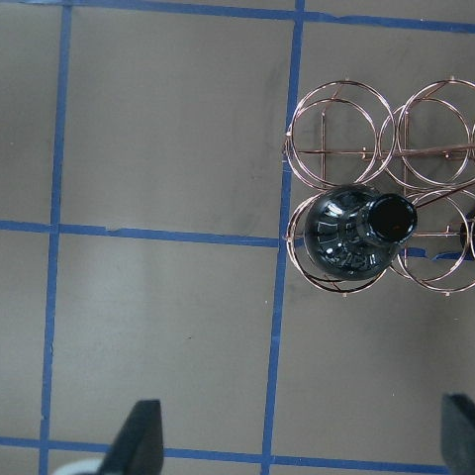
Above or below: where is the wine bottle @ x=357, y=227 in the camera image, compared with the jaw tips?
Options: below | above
above

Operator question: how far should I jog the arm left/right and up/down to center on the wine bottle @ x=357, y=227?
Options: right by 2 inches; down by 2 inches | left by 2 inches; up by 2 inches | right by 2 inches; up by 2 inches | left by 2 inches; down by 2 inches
right by 2 inches; up by 2 inches

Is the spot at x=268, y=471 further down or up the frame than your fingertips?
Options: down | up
down

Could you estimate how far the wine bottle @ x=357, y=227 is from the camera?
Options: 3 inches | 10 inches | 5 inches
10 inches

